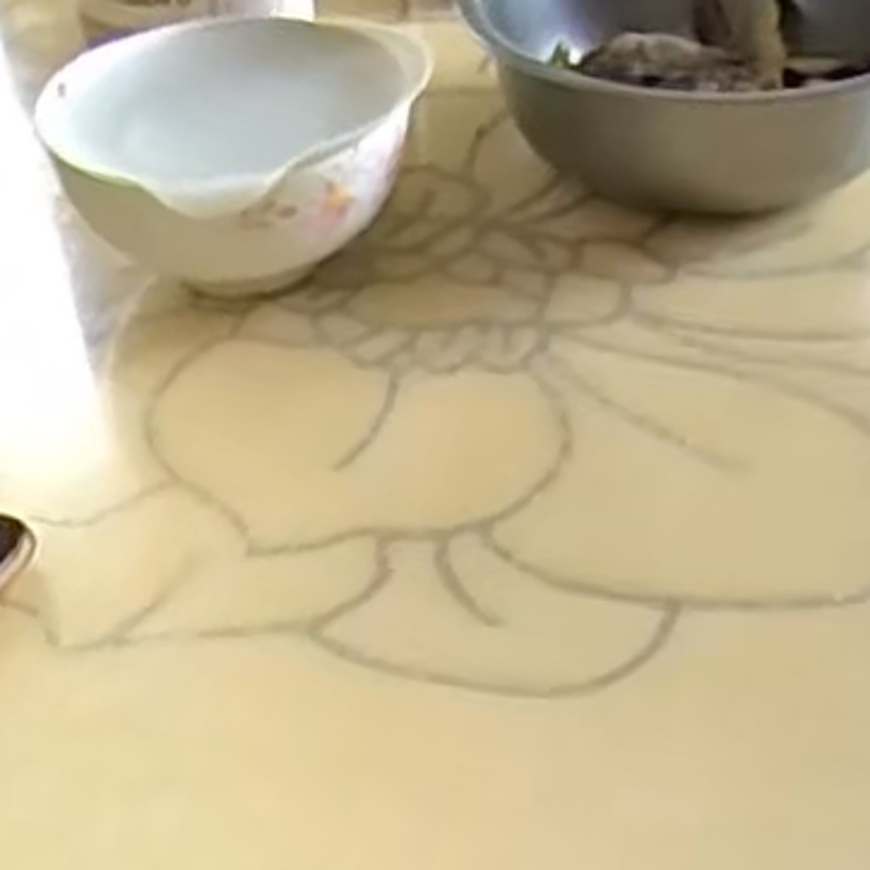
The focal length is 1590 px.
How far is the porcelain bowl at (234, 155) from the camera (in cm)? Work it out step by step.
Edges: (33, 121), (412, 121)
Actual span: about 11.5 cm
Span in pixels = 412 - 33 = 379 px
Distance from the camera = focal length * actual span / span in pixels = 1590 * 11.5 / 379 = 48.2 cm
